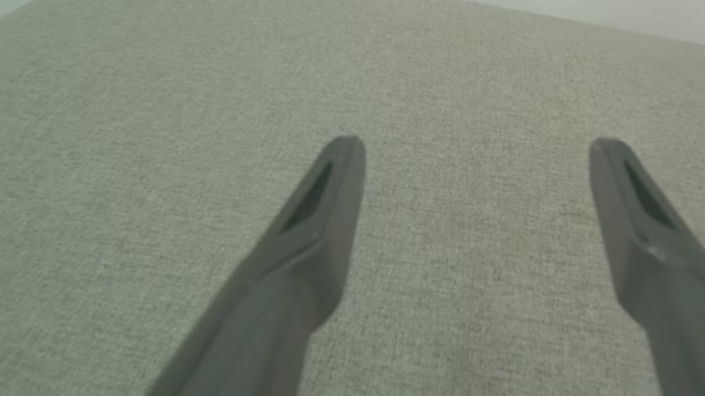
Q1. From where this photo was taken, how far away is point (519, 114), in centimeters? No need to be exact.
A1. 29 cm

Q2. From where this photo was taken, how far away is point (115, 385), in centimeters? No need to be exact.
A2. 19 cm

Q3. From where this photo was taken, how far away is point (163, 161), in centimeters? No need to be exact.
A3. 26 cm

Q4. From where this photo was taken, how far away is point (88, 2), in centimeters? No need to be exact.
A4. 39 cm

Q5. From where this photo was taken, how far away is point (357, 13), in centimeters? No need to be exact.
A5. 38 cm

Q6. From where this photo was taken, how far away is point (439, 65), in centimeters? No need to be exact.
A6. 32 cm

